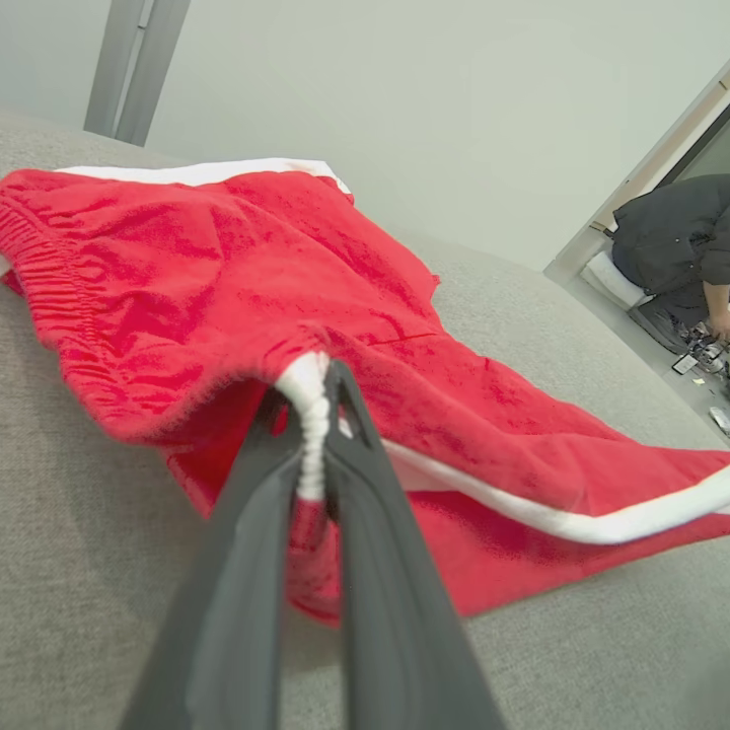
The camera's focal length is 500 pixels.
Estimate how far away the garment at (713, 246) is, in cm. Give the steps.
Real span ≈ 44.6 cm
Edge pixels: (704, 177), (719, 284)
Span in pixels = √((719 − 704)² + (284 − 177)²) = 108 px
Depth = focal length × real span / span in pixels = 500 × 44.6 / 108 = 206.5 cm
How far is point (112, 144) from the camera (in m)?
0.336
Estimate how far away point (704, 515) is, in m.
0.214
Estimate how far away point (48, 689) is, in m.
0.116
